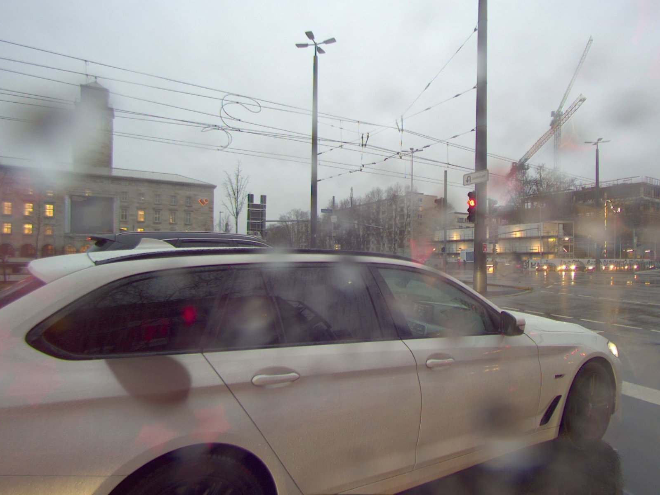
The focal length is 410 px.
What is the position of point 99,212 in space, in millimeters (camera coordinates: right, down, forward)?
(-26615, -3912, 48968)

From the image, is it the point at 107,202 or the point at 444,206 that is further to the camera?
the point at 107,202

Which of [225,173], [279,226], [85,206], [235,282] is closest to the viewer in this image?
[235,282]

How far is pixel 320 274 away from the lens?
230 cm

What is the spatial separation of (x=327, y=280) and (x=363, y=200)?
70.2 feet

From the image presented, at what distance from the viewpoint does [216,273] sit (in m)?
2.02

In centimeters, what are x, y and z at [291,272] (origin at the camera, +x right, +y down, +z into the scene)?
(-20, 13, 221)

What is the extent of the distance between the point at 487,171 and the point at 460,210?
1687 millimetres

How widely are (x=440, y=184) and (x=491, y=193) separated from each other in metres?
1.85

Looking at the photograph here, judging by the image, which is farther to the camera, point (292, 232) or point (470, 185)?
point (470, 185)

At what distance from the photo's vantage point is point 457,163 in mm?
14699

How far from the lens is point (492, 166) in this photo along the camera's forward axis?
1404cm

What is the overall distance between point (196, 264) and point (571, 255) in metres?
80.9

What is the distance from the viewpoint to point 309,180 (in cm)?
2339

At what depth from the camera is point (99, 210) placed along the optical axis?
161ft

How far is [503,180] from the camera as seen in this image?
550 inches

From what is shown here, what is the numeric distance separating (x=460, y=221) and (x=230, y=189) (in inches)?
479

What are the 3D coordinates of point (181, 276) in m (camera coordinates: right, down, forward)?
(-0.71, 0.13, 2.01)

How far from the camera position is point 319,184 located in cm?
2329

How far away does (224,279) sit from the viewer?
2061mm

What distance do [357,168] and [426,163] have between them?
8.64m

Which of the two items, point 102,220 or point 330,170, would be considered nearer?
point 330,170

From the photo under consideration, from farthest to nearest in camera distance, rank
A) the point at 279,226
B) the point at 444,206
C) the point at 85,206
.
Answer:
the point at 85,206
the point at 444,206
the point at 279,226
